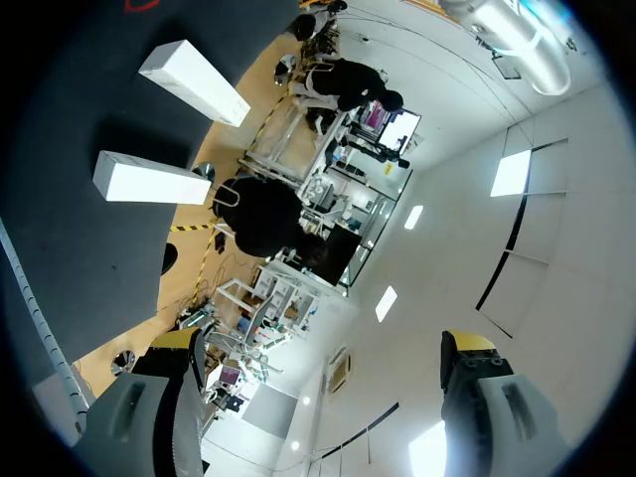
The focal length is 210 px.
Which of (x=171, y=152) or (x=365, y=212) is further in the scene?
(x=365, y=212)

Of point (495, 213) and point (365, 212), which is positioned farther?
point (365, 212)

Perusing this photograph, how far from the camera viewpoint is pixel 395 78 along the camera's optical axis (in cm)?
225.1

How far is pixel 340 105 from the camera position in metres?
1.585

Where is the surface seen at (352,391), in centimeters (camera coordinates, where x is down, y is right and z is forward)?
(236.7, 46.1, 272.5)

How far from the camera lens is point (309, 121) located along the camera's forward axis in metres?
2.853

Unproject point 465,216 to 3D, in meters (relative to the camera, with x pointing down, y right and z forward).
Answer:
(-0.370, 1.956, 2.392)

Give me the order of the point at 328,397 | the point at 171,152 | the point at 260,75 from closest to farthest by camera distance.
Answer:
the point at 171,152 → the point at 260,75 → the point at 328,397

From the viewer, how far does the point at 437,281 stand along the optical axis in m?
2.391

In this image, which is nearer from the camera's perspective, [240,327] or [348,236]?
[348,236]

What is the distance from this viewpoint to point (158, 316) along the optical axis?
1591mm

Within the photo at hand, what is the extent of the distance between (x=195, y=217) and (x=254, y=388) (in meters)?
5.302

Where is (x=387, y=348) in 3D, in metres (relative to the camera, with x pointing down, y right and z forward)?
(1.527, 0.923, 2.671)

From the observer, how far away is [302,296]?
15.399 ft

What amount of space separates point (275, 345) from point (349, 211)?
2.202 metres

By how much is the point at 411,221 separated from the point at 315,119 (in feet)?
10.513

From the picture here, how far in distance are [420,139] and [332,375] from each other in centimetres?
542.4

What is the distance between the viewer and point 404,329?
8.356 feet

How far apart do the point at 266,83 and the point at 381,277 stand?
14.471 feet

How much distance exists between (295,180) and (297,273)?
346.1 centimetres

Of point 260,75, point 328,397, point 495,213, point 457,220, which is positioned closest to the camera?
point 260,75

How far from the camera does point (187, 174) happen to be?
1.270ft

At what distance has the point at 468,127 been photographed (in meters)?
2.367
